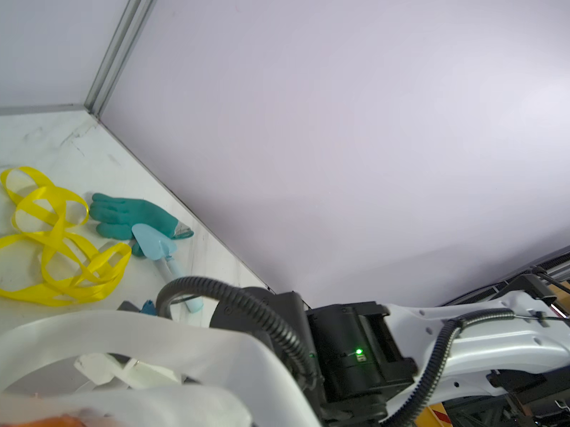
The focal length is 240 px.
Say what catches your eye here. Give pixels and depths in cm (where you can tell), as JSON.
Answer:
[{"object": "pale blue trowel", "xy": [158, 243], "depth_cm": 43.5}, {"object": "white ribbon", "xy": [143, 333]}]

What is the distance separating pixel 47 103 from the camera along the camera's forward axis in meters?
0.457

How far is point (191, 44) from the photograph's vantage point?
1.645 feet

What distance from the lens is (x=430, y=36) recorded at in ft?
1.541

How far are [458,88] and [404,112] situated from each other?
9.6 centimetres

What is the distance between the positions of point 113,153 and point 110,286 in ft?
1.041

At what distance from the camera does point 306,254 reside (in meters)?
0.699

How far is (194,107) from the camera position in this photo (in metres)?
0.557

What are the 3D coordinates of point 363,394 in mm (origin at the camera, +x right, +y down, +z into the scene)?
(61, 134, 199)

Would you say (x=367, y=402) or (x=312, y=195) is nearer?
(x=367, y=402)

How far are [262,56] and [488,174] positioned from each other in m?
0.538

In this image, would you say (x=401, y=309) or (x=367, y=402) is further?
(x=401, y=309)

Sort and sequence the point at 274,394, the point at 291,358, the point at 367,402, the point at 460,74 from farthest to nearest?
1. the point at 460,74
2. the point at 367,402
3. the point at 291,358
4. the point at 274,394

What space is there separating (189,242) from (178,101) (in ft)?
1.059

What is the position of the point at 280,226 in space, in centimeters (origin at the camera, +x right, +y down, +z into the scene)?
(-1.6, 3.3, 66.9)

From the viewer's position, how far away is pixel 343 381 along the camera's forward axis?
0.654ft

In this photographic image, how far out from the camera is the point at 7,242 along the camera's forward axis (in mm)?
274

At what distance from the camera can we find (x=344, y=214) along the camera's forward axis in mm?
636
